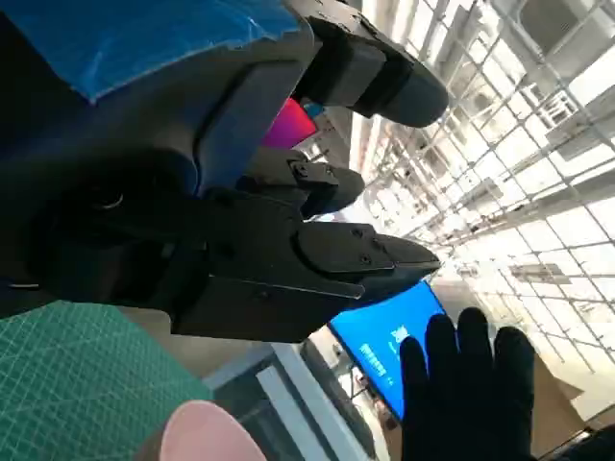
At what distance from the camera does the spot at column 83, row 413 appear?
approximately 32.3 centimetres
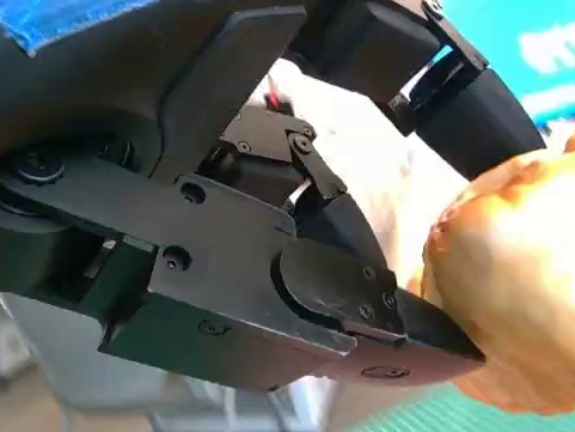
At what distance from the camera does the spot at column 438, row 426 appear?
approximately 39.3 centimetres
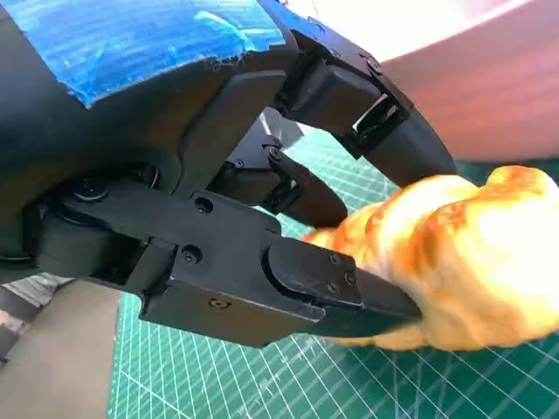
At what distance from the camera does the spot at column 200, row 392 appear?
approximately 18.6 centimetres
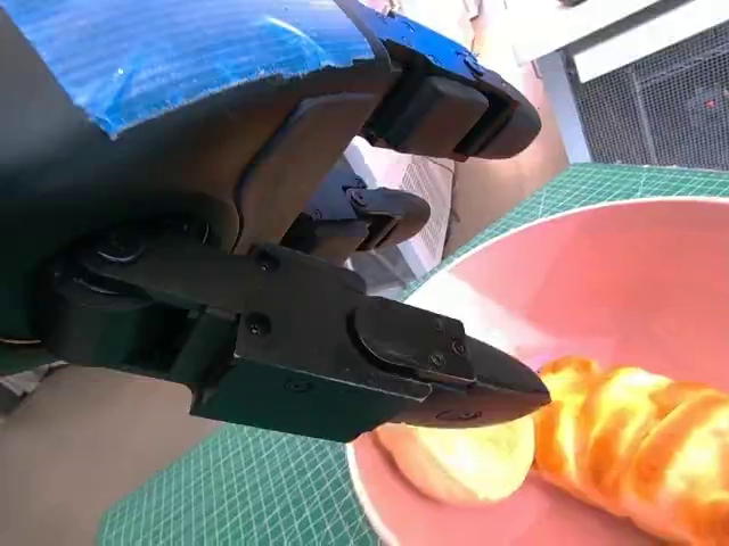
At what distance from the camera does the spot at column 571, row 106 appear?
approximately 104.3 centimetres
